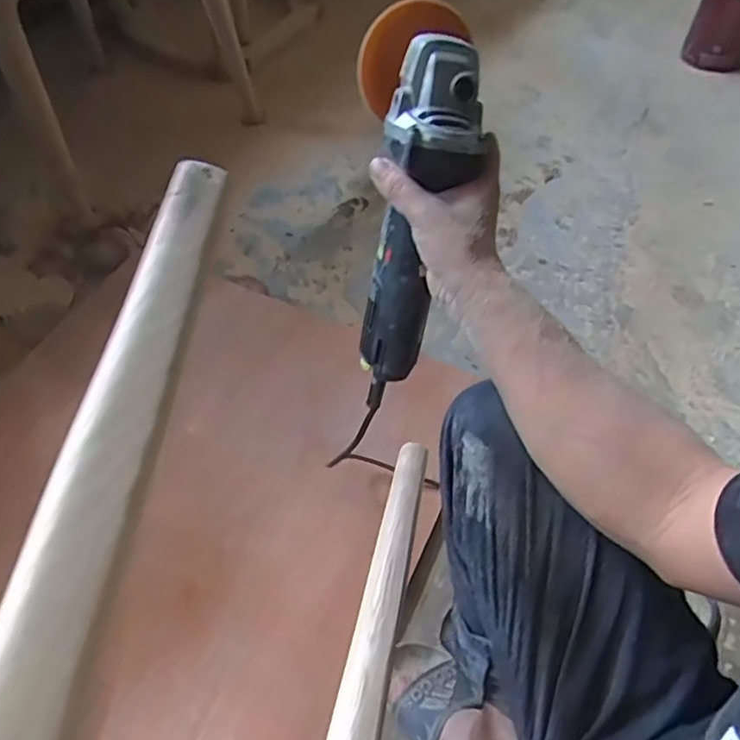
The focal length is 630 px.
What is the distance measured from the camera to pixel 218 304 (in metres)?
1.064

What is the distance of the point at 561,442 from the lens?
433mm

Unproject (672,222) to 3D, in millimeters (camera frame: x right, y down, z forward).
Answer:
(605, -295, 1254)

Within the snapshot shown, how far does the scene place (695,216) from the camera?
1.274m

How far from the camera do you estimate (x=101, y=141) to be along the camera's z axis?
5.492 ft

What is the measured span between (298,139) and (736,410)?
43.74 inches

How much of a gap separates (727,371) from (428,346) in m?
0.519

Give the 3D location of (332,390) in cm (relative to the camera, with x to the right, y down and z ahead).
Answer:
(-6.1, 3.3, 102.3)

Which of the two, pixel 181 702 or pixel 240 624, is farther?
pixel 240 624

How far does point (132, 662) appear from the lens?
2.495 ft

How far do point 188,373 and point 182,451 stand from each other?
0.415 ft

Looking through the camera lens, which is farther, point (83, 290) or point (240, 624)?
point (83, 290)

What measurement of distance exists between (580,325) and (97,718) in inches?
36.71

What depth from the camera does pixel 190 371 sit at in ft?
3.244

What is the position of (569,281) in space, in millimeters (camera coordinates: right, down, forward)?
(381, -169, 1196)

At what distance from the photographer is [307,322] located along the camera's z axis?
1.101 meters

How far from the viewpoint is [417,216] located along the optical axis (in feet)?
1.499

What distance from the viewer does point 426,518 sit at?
84.6cm

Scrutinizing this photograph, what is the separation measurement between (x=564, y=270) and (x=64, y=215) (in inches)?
39.71

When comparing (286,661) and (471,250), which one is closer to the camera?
(471,250)

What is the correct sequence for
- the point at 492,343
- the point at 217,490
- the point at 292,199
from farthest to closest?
the point at 292,199 > the point at 217,490 > the point at 492,343

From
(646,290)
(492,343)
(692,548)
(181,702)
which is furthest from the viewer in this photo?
(646,290)

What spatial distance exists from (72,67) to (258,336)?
3.805 feet
